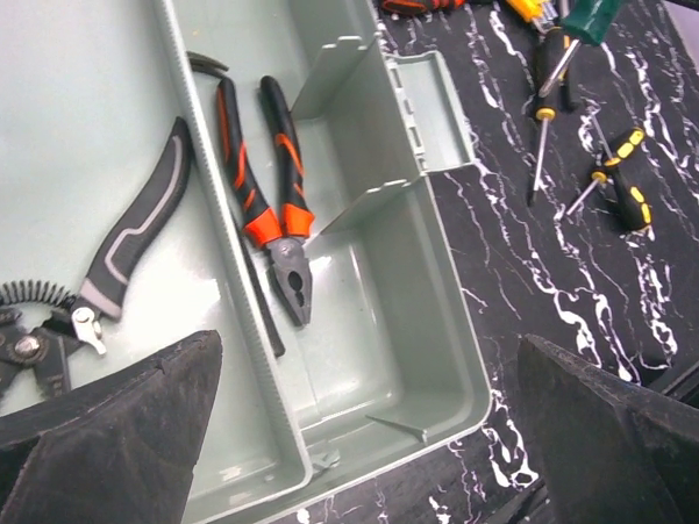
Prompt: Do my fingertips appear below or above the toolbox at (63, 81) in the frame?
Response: below

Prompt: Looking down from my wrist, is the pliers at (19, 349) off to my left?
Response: yes

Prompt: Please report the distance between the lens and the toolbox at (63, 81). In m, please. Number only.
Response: 0.237

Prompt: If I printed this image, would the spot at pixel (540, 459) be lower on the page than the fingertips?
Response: yes

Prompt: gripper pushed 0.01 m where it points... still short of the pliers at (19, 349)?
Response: yes

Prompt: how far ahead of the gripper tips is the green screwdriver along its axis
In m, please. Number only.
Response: 0.228

